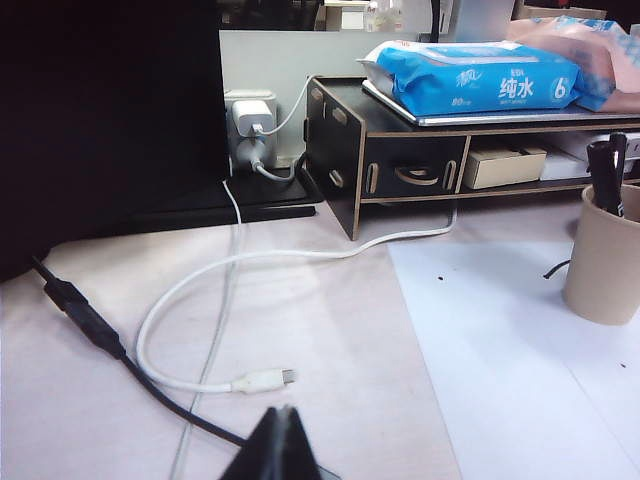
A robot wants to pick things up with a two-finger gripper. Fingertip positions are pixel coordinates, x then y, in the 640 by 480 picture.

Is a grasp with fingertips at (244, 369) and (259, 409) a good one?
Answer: Yes

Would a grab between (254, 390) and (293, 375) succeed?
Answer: No

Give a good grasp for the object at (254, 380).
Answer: [[251, 366], [259, 409]]

